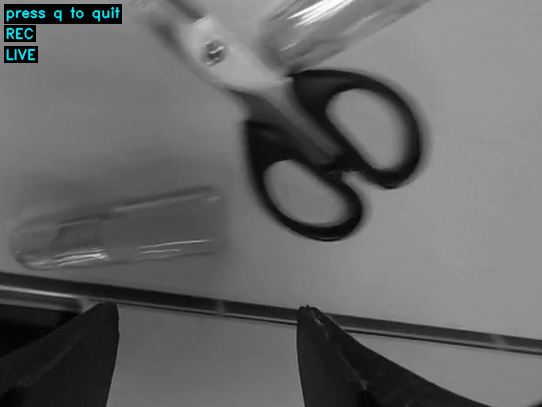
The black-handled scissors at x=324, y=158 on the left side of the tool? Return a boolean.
false
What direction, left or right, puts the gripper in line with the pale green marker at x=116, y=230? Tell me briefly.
Left!
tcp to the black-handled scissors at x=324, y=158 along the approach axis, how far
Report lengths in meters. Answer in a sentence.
The black-handled scissors at x=324, y=158 are 0.062 metres ahead.
